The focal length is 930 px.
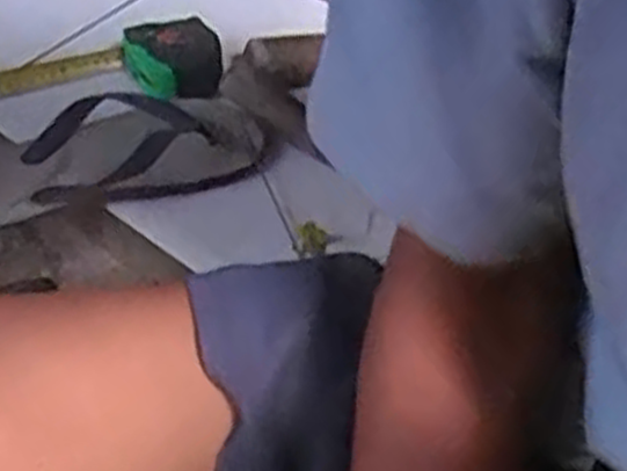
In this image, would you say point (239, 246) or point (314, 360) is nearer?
point (314, 360)

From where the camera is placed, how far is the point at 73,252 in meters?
0.730

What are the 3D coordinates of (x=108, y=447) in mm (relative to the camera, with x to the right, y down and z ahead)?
(-103, 106, 452)

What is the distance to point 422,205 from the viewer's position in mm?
356

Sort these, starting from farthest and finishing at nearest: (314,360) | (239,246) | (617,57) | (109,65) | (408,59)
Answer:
(109,65) > (239,246) > (314,360) > (408,59) > (617,57)

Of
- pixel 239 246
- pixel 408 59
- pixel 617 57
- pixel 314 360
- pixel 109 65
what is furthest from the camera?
pixel 109 65

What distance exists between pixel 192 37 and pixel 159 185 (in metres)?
0.160

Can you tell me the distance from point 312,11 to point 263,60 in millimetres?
165

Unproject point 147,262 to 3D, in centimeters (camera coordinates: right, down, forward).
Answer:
(-13.1, 2.1, 72.9)

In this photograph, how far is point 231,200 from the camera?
2.405 ft

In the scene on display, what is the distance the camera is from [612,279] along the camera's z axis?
29.1 centimetres

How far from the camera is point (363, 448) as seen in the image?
1.303 ft

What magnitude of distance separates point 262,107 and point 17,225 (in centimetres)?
22.0

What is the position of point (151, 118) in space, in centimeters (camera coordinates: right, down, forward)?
(-12.6, -9.0, 72.1)

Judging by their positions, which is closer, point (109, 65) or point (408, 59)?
point (408, 59)

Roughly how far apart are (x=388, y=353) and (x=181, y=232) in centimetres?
35.1

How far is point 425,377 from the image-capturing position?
38.3 cm

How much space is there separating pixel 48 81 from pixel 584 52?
63.3 cm

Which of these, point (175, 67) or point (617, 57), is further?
point (175, 67)

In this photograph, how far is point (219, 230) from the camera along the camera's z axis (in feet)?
2.373

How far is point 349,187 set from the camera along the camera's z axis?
2.422ft

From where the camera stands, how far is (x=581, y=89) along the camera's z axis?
0.869ft

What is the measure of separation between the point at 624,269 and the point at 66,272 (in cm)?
53.2
